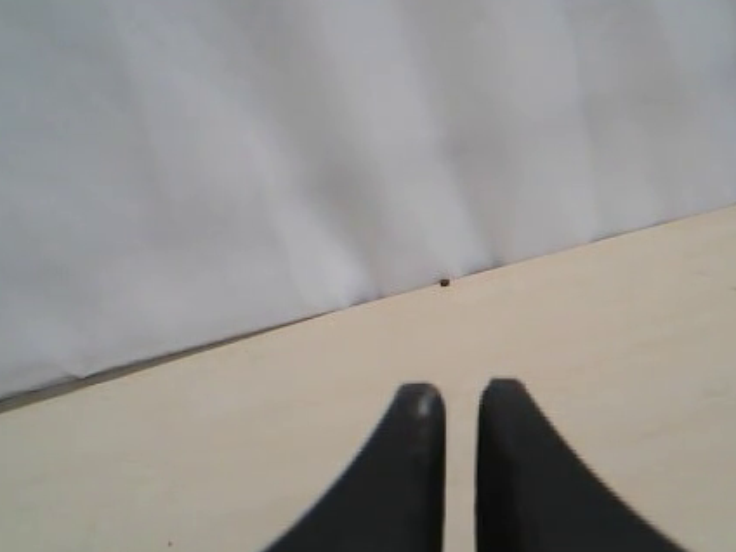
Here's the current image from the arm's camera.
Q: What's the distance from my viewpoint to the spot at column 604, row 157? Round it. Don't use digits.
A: Sixty-nine centimetres
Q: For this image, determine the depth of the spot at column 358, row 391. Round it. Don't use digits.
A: Sixty-one centimetres
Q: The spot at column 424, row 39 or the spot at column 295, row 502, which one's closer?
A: The spot at column 295, row 502
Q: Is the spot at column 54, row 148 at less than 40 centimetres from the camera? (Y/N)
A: N
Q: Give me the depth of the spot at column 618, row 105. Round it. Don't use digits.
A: Sixty-seven centimetres
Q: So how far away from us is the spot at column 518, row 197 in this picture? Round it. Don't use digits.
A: Seventy centimetres
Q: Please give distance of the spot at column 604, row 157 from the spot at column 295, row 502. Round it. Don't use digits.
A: Thirty-seven centimetres
